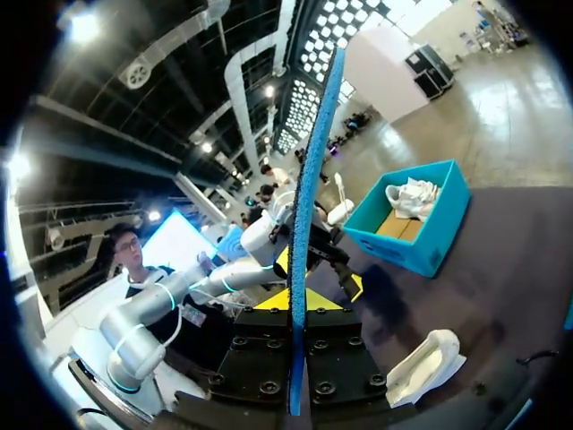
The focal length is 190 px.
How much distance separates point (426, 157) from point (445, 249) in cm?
258.4

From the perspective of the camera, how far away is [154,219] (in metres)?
5.589

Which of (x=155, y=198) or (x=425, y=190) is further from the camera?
(x=155, y=198)

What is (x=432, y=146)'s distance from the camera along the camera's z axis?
88.13 inches

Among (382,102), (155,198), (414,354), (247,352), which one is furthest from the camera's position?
(155,198)

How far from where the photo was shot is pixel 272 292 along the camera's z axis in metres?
3.271

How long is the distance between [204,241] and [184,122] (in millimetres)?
5238

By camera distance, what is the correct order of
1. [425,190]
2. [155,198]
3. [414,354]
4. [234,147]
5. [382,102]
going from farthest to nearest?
[234,147]
[155,198]
[382,102]
[425,190]
[414,354]

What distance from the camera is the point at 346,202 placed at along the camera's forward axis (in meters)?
2.319

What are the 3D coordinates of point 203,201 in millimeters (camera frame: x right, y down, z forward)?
(-3603, -724, 6461)

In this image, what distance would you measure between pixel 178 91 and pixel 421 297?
594.4cm

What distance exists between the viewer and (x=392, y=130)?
4.420 m

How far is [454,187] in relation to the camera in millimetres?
372

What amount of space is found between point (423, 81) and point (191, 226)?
6.072 m

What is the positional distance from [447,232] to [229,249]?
10.638 ft

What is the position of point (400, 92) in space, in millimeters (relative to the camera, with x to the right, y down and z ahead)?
(2915, -3663, 3913)

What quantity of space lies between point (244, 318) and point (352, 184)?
4.307 metres

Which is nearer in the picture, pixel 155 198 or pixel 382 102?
pixel 382 102

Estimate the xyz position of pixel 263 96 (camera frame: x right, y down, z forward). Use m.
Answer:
(-1.419, -4.959, 6.280)

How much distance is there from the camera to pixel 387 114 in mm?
4926

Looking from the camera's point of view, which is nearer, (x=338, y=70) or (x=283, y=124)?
(x=338, y=70)

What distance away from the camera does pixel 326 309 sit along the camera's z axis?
0.283 ft

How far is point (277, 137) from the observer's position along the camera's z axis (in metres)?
7.962
